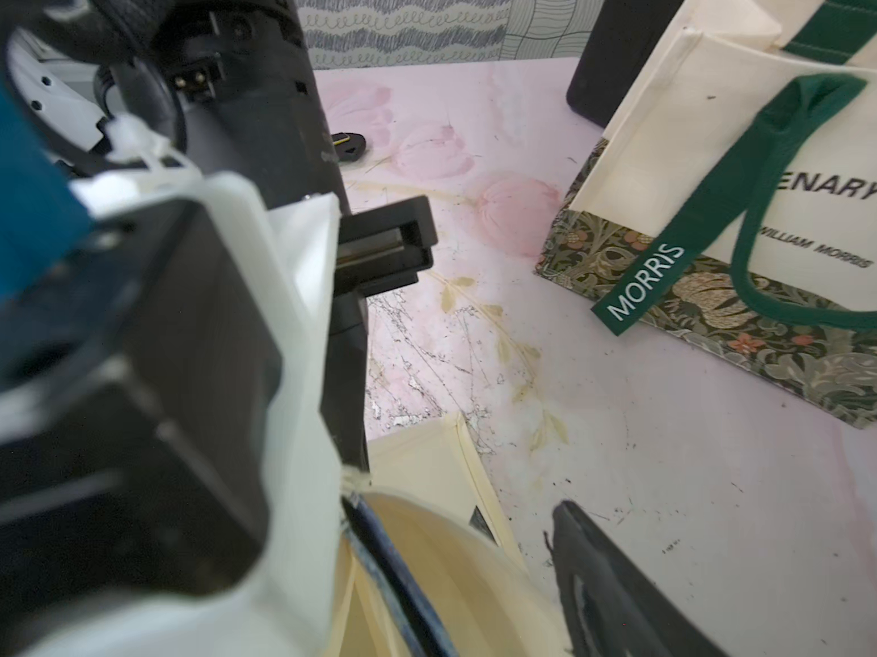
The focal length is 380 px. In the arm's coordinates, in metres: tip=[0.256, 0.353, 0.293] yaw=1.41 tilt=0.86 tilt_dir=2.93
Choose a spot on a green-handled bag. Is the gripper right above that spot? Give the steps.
Green-handled bag: pixel (724, 152)
Spot straight below the gripper: (392, 493)
Offset right in the image ≈ 0.220 m
Offset up in the image ≈ 0.206 m
Image right, in the arm's axes = (cos(yaw), sin(yaw)) = (cos(1.41), sin(1.41)) = (0.160, 0.987)
Image up, in the arm's axes = (-sin(yaw), cos(yaw)) = (-0.987, 0.160)
Move = offset right × image right + offset up × image up = 0.220 × (0.160, 0.987) + 0.206 × (-0.987, 0.160) = (-0.168, 0.250) m
Target = tip + move = (0.256, 0.353) + (-0.168, 0.250) = (0.088, 0.603) m
Distance to move = √((-0.168)² + 0.250²) = 0.301 m
Lined up (within 0.02 m)? 0.301 ≥ 0.02, so no
